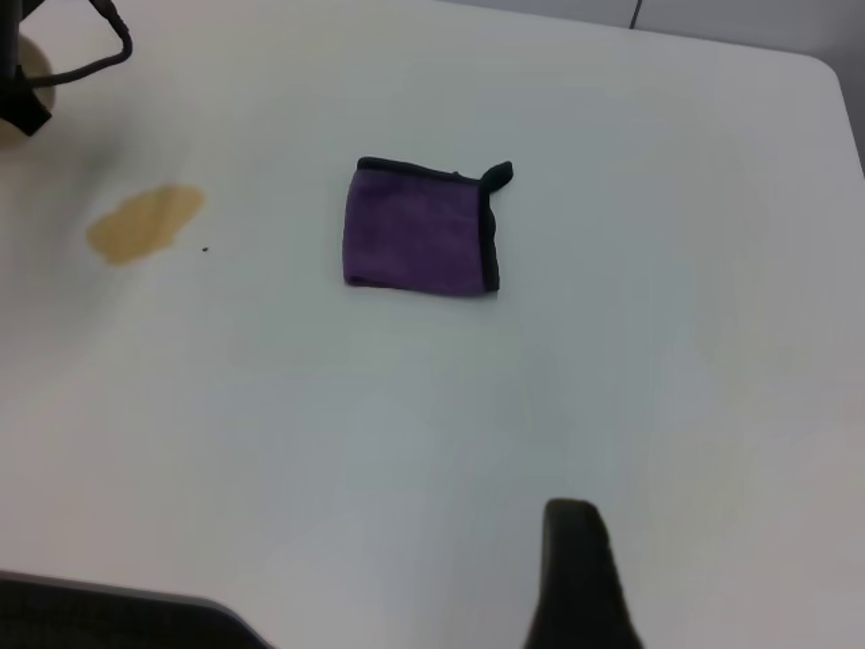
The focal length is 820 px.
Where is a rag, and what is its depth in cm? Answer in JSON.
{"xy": [416, 230], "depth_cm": 60.6}
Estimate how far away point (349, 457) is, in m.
0.514
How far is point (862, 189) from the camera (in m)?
0.684
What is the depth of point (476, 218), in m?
0.617
